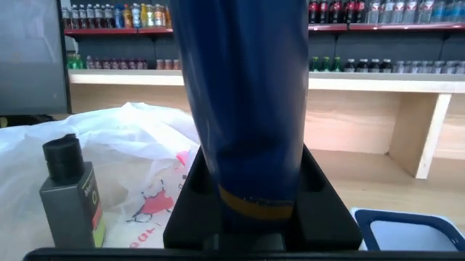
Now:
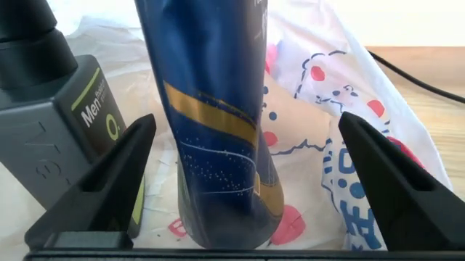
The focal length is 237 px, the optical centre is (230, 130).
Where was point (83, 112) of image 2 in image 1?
[85, 190]
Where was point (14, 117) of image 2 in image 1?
[61, 192]
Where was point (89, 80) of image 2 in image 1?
[88, 175]
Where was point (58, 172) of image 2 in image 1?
[69, 216]
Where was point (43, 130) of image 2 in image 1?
[70, 197]
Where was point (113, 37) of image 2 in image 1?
[100, 148]
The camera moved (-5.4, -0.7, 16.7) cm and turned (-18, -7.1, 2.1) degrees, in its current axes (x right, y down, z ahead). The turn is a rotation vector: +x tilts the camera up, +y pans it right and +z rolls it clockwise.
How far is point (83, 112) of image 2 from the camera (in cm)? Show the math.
In image 1: (85, 190)
Lens distortion: small
Without the rotation = (85, 190) rotated by (18, 7.1, -2.1) degrees = (127, 117)
Disparity in x = 127 - 83 = 44 px
Pixels from centre = 127 - 230 = -103 px
Depth = (focal length * move right - pixels from centre * move ahead) / disparity = (237 * (-5.4) - (-103) * 16.7) / 44 = (-1279.8 - (-1720.1)) / 44 = 440.3 / 44 = 10.0 cm
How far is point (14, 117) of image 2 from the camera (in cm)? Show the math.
In image 1: (61, 192)
Lens distortion: small
Without the rotation = (61, 192) rotated by (18, 7.1, -2.1) degrees = (107, 119)
Disparity in x = 107 - 14 = 93 px
Pixels from centre = 107 - 230 = -123 px
Depth = (focal length * move right - pixels from centre * move ahead) / disparity = (237 * (-5.4) - (-123) * 16.7) / 93 = (-1279.8 - (-2054.1)) / 93 = 774.3 / 93 = 8.3 cm
